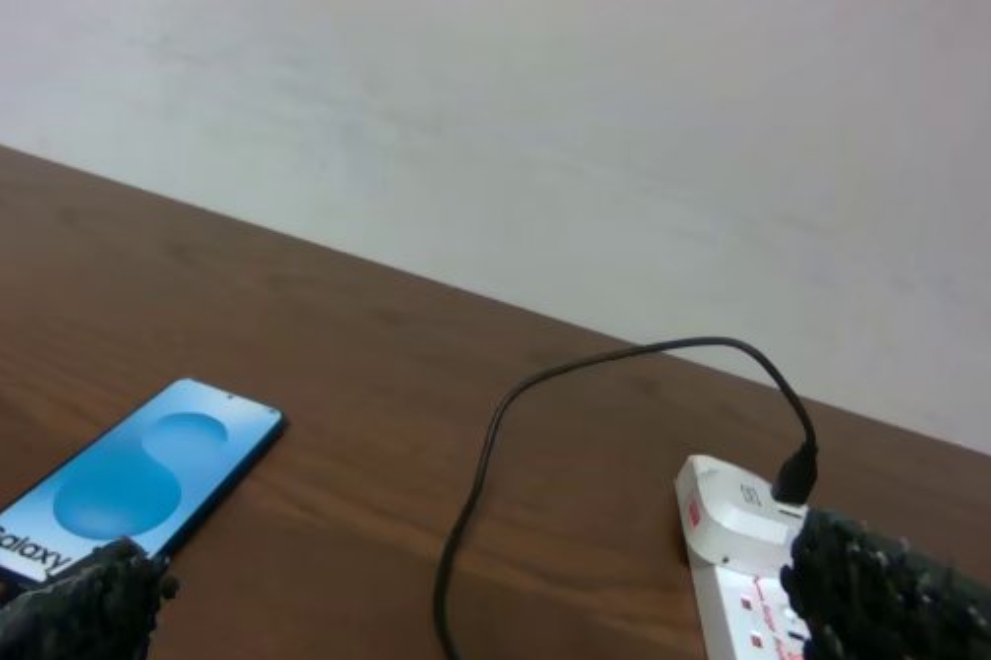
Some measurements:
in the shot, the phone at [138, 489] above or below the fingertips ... above
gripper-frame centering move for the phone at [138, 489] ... left by 152 mm, down by 117 mm
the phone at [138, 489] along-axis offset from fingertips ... 180 mm
